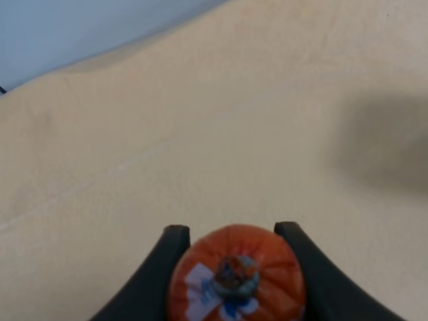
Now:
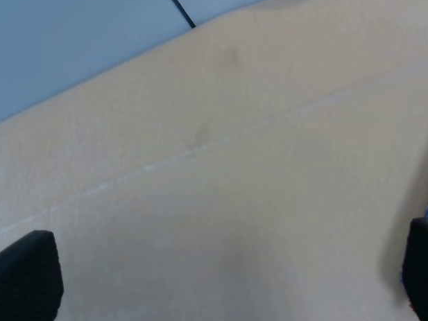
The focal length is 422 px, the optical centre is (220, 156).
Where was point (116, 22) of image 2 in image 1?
out of view
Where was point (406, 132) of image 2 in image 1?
[209, 176]
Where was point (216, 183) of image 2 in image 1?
[35, 254]
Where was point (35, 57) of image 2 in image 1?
out of view
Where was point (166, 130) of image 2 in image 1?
out of view
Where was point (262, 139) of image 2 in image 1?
[81, 201]
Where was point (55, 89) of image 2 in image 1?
out of view
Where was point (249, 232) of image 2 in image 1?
[73, 300]
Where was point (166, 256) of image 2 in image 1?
out of view
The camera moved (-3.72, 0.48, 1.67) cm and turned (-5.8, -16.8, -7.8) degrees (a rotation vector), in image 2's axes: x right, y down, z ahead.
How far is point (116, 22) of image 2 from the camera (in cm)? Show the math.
Same point in image 1: out of view, so can't triangulate
Depth ≈ 34.1 cm
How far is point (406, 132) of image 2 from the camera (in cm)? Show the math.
Same point in image 1: (209, 176)
Lens distortion: small
Corrected for the turn = (209, 176) rotated by (5.8, 16.8, 7.8) degrees = (335, 140)
Parallax in x = 335 - 406 = -71 px
Pixels from centre = 335 - 220 = 115 px
Depth = (focal length × move right - pixels from centre × move ahead) / parallax = (422 × (-3.72) - 115 × 1.67) / (-71) = (-1569.84 - 192.05) / (-71) = -1761.89 / (-71) = 24.8 cm
